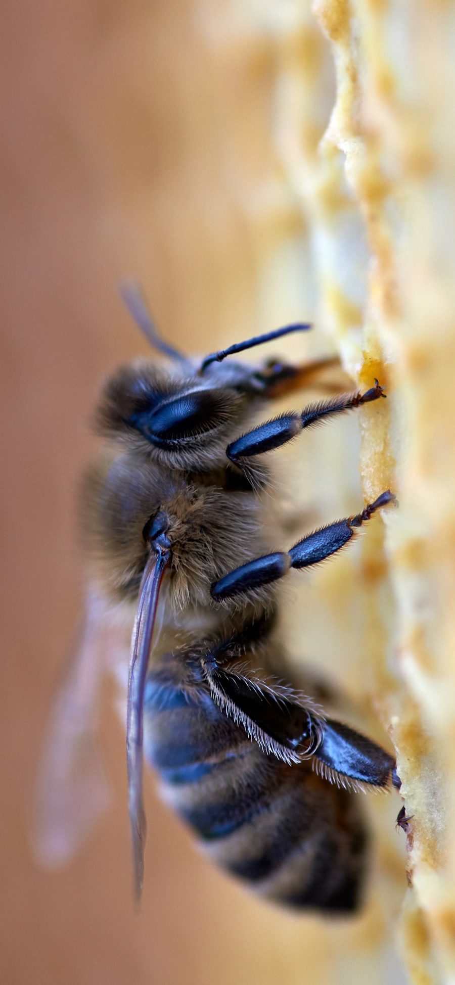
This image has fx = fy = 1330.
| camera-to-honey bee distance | 3 centimetres |
